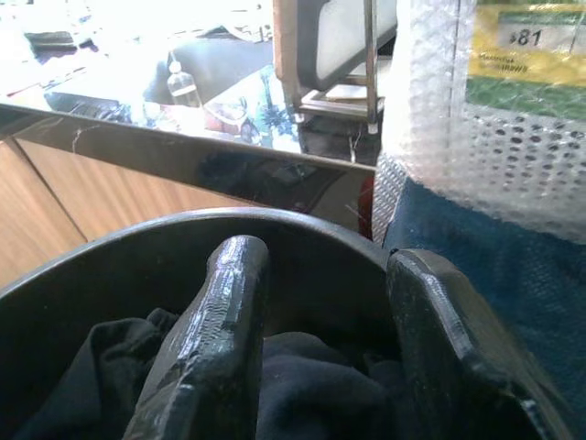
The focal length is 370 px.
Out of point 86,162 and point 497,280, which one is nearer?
point 497,280

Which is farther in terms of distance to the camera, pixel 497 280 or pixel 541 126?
pixel 497 280

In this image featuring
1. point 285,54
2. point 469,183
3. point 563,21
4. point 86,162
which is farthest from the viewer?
point 86,162

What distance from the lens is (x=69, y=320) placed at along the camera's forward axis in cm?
23.4

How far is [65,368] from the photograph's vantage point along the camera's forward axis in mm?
242

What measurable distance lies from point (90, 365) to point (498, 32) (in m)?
0.277

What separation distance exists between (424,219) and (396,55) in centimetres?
11.9

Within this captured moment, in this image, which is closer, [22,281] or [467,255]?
[22,281]

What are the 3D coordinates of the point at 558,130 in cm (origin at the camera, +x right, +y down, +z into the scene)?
(11.7, -4.0, 16.6)

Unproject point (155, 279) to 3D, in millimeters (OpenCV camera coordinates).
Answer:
(-95, 40, 253)

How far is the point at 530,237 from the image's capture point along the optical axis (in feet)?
0.699

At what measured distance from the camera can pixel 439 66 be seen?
0.184 meters

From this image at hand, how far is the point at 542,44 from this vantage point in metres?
0.148

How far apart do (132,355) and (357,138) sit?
12.21 inches

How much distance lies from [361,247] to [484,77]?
0.336 feet

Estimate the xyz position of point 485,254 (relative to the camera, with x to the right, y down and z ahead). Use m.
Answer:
(0.125, 0.022, 0.246)

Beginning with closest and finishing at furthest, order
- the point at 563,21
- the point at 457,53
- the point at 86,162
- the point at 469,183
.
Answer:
1. the point at 563,21
2. the point at 457,53
3. the point at 469,183
4. the point at 86,162

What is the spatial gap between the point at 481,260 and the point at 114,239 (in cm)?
23.7

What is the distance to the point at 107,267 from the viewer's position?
233mm

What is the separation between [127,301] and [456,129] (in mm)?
232

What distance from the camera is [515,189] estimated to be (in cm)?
19.9

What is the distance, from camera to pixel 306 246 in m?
0.230

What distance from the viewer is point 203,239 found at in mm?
241
